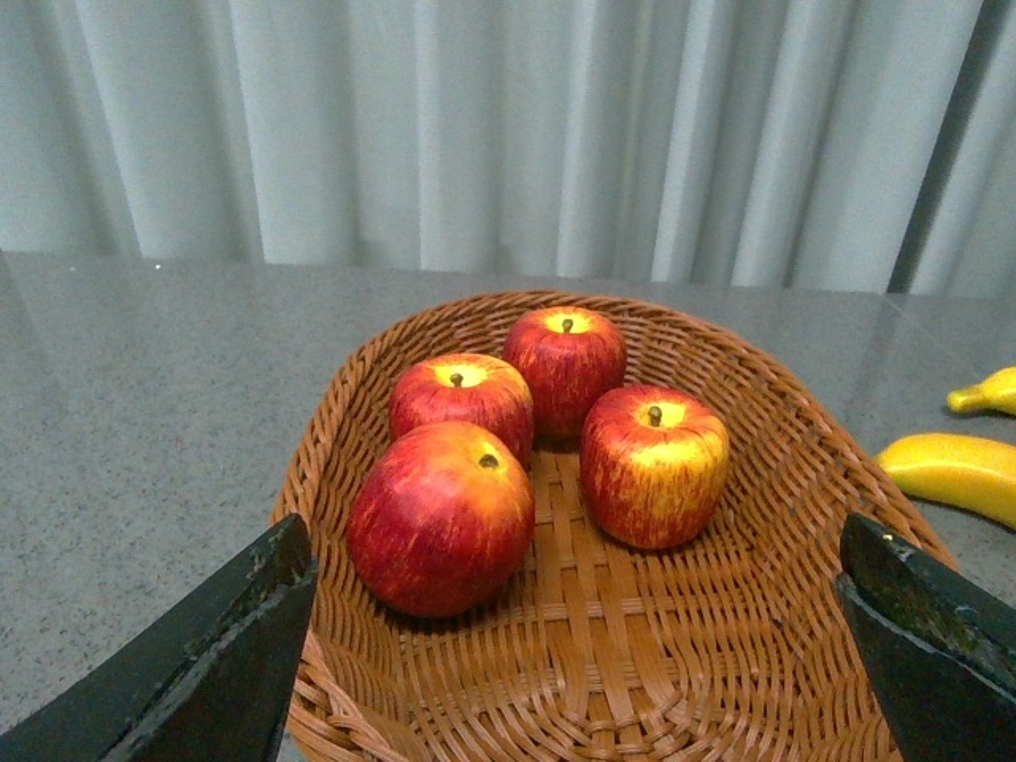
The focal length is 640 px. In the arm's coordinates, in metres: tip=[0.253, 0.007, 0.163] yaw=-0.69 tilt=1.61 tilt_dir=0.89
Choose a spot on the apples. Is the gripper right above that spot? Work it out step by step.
Apples: at (443, 515)
Spot straight below the gripper: below the image
Error right in the image ~ -0.028 m
Error up in the image ~ 0.096 m
Image right, in the arm's axes = (cos(yaw), sin(yaw)) = (cos(-0.69), sin(-0.69)) = (0.771, -0.637)
Image up, in the arm's axes = (-sin(yaw), cos(yaw)) = (0.637, 0.771)
Move = error right * image right + error up * image up = -0.028 * (0.771, -0.637) + 0.096 * (0.637, 0.771) = (0.040, 0.092) m
New position = tip + move = (0.253, 0.007) + (0.040, 0.092) = (0.293, 0.099) m
Length of the move = sqrt(0.040**2 + 0.092**2) = 0.100 m
Lined up (within 0.02 m)? 0.100 >= 0.02, so no
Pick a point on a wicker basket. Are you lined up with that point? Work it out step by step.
Wicker basket: at (762, 475)
Spot straight below the gripper: below the image
Error right in the image ~ 0.123 m
Error up in the image ~ 0.181 m
Image right, in the arm's axes = (cos(yaw), sin(yaw)) = (cos(-0.69), sin(-0.69)) = (0.771, -0.637)
Image up, in the arm's axes = (-sin(yaw), cos(yaw)) = (0.637, 0.771)
Move = error right * image right + error up * image up = 0.123 * (0.771, -0.637) + 0.181 * (0.637, 0.771) = (0.210, 0.061) m
New position = tip + move = (0.253, 0.007) + (0.210, 0.061) = (0.463, 0.068) m
Length of the move = sqrt(0.210**2 + 0.061**2) = 0.219 m
Lined up (within 0.02 m)? 0.219 >= 0.02, so no
